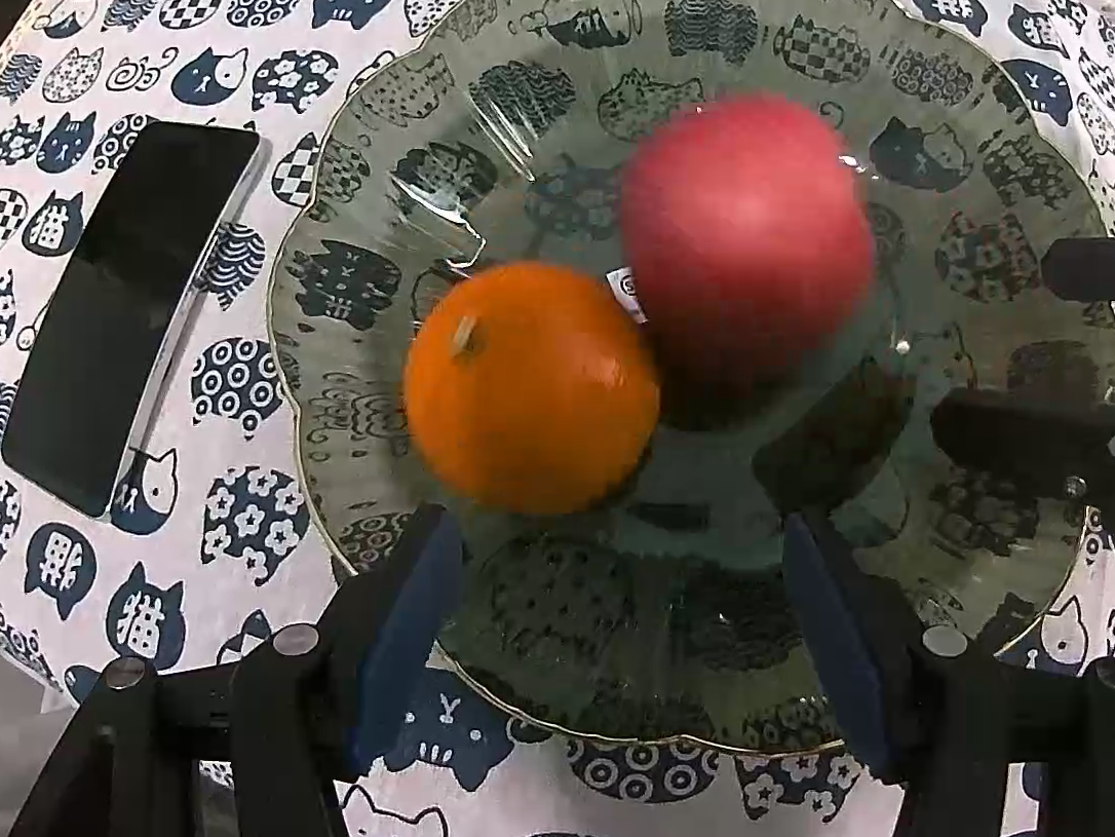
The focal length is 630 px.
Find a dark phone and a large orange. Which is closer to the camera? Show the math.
Dark phone: at (99, 356), depth ≈ 17.6 cm
Large orange: at (532, 393), depth ≈ 14.1 cm
Compare the depths: 14.1 < 17.6
Answer: large orange
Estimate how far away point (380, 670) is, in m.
0.073
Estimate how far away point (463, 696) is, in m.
0.152
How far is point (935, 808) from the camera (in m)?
0.047
